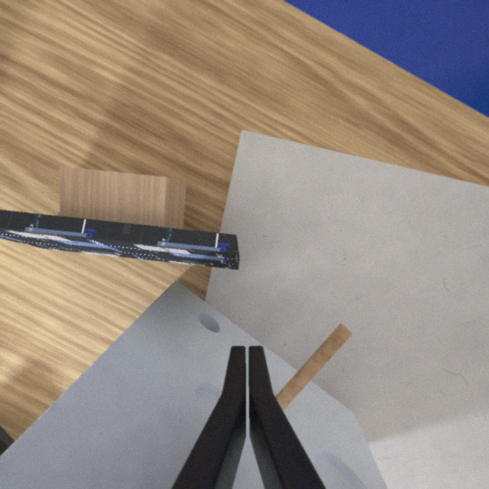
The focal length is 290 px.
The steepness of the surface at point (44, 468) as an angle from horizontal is 90 degrees.
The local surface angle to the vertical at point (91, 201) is 90 degrees.
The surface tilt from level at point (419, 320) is 0 degrees.
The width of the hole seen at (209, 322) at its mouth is 21 mm.
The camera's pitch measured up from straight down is 9 degrees.
